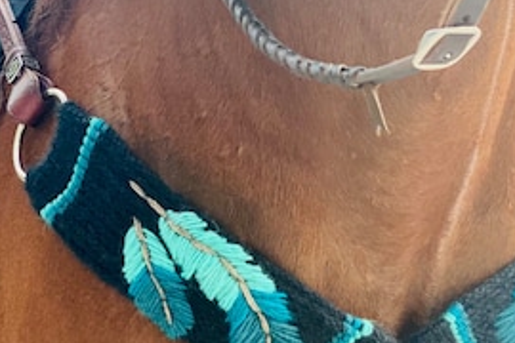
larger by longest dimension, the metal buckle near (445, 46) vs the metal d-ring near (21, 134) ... metal d-ring
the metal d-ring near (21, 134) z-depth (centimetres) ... 131
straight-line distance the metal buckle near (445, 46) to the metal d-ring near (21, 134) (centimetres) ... 37
